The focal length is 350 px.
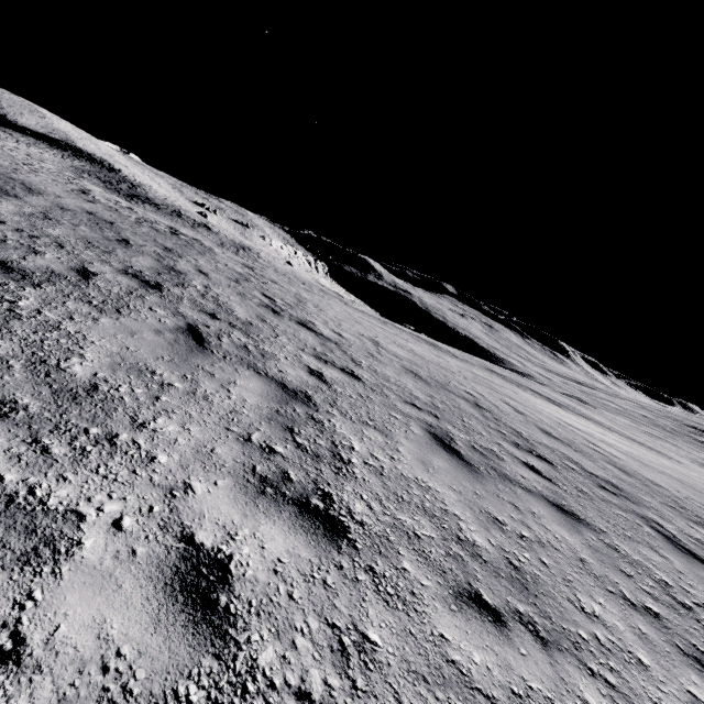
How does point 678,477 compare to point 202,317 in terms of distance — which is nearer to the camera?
point 202,317

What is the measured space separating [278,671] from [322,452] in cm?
209

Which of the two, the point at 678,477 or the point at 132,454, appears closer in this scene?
the point at 132,454

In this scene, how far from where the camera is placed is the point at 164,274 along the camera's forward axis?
7.80 meters

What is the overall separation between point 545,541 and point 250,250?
68610mm

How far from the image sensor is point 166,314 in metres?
5.56

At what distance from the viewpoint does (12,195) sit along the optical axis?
8.54 m

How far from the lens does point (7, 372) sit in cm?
283

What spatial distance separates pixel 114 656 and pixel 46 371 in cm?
255

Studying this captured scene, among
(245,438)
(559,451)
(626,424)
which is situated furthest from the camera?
(626,424)

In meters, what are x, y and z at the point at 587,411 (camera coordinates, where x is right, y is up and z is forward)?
(34.90, -8.87, 52.06)

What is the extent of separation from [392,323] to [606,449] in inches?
1792

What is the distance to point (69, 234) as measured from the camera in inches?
295

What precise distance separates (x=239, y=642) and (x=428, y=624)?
1.24m

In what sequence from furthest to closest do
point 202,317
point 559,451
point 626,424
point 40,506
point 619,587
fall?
point 626,424 → point 559,451 → point 202,317 → point 619,587 → point 40,506

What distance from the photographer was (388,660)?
1932 millimetres

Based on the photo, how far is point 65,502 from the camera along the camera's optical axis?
201 centimetres

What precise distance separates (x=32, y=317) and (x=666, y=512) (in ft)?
35.7

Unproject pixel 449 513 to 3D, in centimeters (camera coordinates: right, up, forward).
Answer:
(101, -167, 365)

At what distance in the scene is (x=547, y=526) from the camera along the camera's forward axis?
429 centimetres

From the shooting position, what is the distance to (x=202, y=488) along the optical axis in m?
2.55

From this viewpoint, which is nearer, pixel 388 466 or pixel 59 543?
pixel 59 543

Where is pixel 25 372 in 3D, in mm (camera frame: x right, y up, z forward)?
(-2707, -169, 2922)
